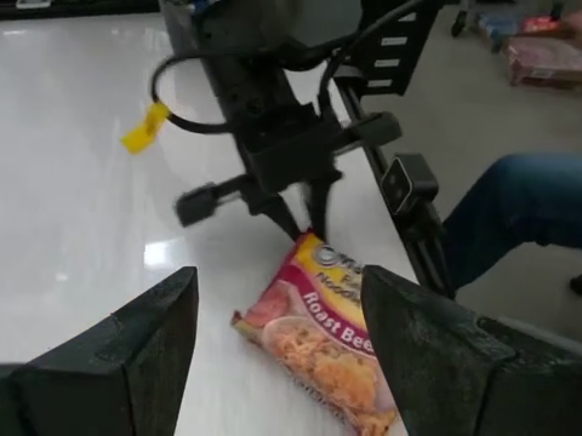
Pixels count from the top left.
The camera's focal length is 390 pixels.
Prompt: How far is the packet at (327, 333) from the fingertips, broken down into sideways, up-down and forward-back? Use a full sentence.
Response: To bring the fingertips to the packet at (327, 333), the gripper must move 45 millimeters to the right, 108 millimeters down and 129 millimeters forward.

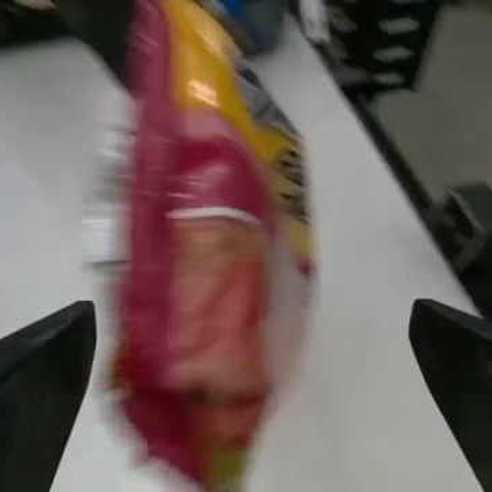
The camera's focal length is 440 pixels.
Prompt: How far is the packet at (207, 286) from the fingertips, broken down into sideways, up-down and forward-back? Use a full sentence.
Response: To bring the fingertips to the packet at (207, 286), the gripper must move 12 millimeters to the left, 21 millimeters up and 21 millimeters back.

